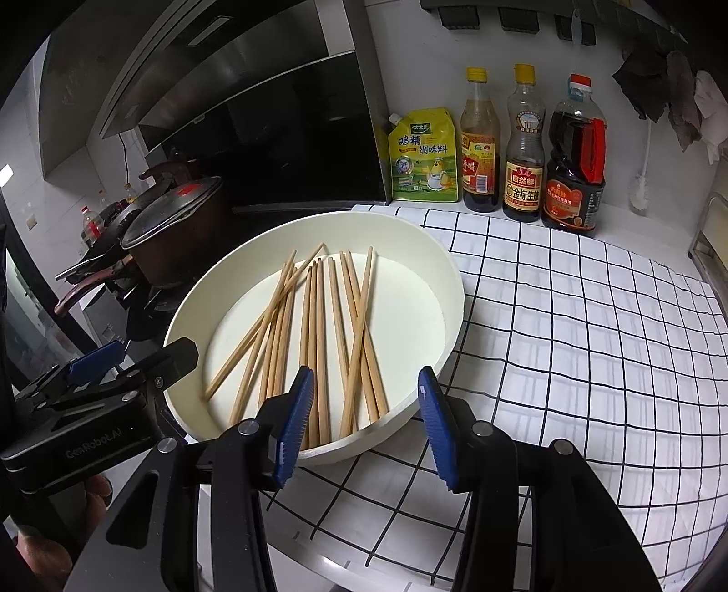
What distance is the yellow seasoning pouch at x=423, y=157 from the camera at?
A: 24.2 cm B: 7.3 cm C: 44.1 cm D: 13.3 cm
C: 44.1 cm

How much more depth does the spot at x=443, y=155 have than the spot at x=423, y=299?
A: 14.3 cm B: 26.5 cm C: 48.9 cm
A: 14.3 cm

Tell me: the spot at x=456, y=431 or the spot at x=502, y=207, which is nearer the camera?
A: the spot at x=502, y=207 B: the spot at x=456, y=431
B: the spot at x=456, y=431

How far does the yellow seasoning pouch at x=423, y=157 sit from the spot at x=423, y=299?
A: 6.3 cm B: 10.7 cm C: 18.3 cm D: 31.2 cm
D: 31.2 cm

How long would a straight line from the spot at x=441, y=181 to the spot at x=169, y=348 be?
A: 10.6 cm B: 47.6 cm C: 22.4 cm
B: 47.6 cm

